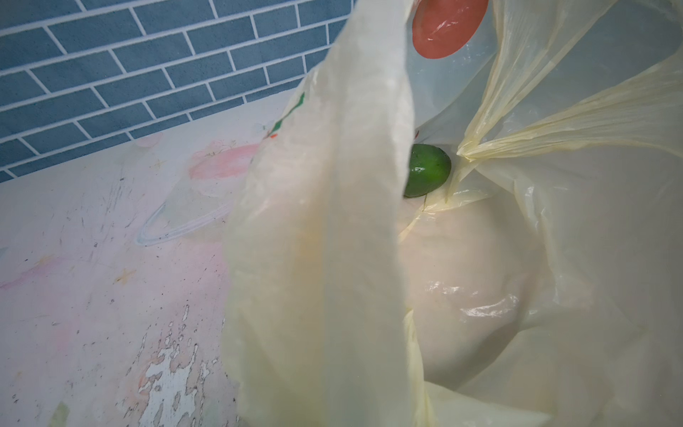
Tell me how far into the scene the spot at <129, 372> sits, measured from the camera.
8.9 inches
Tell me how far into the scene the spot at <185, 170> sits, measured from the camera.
16.0 inches
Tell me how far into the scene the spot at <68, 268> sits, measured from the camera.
12.1 inches
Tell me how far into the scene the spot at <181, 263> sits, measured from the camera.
11.6 inches
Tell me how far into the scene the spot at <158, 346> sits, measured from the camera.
9.4 inches
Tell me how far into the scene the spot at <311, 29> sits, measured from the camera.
20.7 inches
